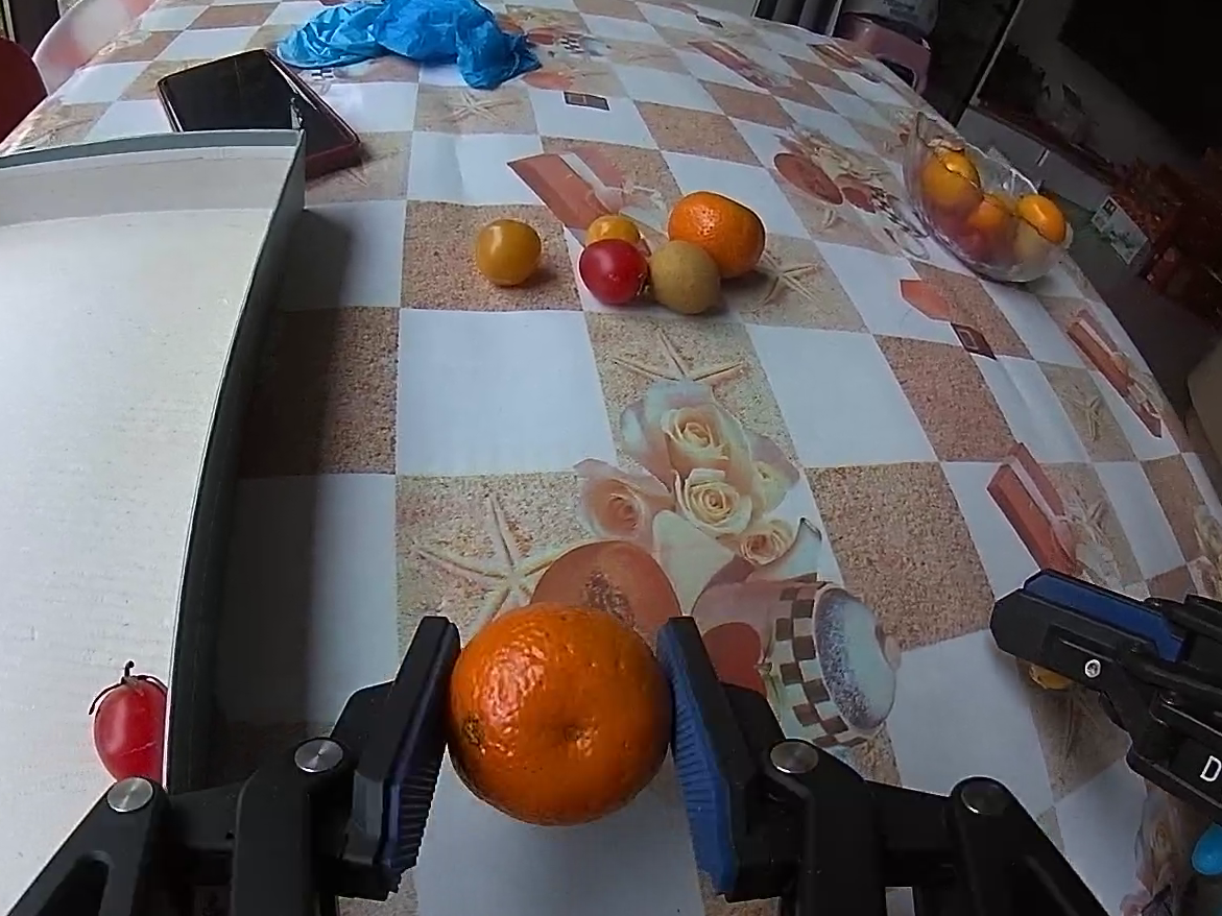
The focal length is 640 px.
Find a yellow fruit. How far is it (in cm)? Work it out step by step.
Position in the image: (506, 249)
Endpoints: (473, 252), (542, 252)
Apparent size = 542 - 473 = 69 px
True size ≈ 2.4 cm
Depth = focal length × true size / apparent size = 640 × 2.4 / 69 = 22.3 cm
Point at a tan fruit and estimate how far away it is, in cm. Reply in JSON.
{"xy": [684, 275], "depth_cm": 21.2}
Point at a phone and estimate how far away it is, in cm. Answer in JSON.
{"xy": [256, 104], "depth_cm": 26.2}
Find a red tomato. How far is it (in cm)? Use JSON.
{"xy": [612, 271], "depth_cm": 21.1}
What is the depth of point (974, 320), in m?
0.280
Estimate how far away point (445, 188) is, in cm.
25.1
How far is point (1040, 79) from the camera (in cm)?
171.1
